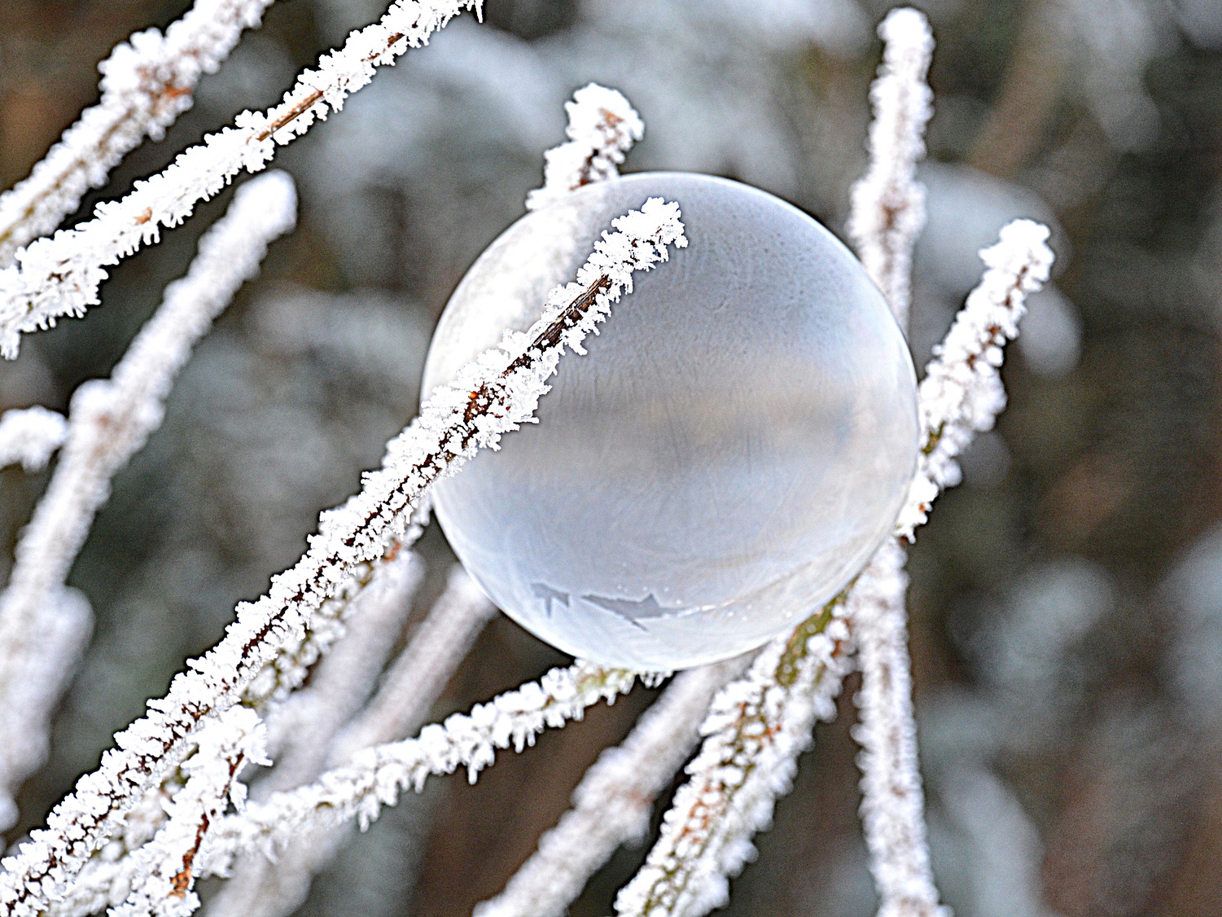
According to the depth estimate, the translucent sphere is 0.18 m from the camera.
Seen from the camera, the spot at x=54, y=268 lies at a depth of 0.18 m.
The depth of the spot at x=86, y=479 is 0.24 m.
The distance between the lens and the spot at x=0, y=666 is 0.24 m.
